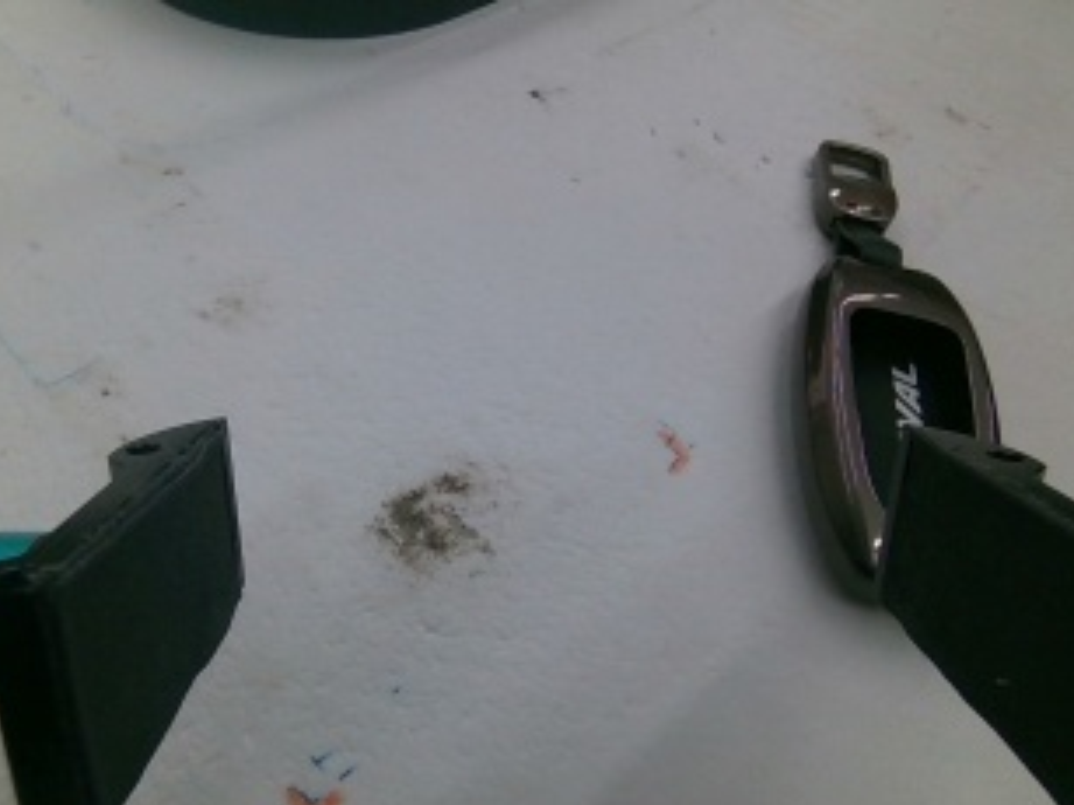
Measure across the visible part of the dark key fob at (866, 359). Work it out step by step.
Real span ≈ 3.9 cm
Endpoints: (805, 368), (978, 343)
Span in the image = √((978 − 805)² + (368 − 343)²) = 175 px
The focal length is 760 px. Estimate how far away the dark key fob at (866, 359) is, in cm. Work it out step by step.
Depth = focal length × real span ÷ span in the image = 760 × 3.9 ÷ 175 = 16.9 cm
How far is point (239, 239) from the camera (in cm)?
19.6
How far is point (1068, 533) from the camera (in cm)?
6.9
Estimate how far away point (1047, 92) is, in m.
0.281
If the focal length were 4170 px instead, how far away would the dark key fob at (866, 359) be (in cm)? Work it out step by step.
Depth = focal length × real span ÷ span in the image = 4170 × 3.9 ÷ 175 = 92.9 cm
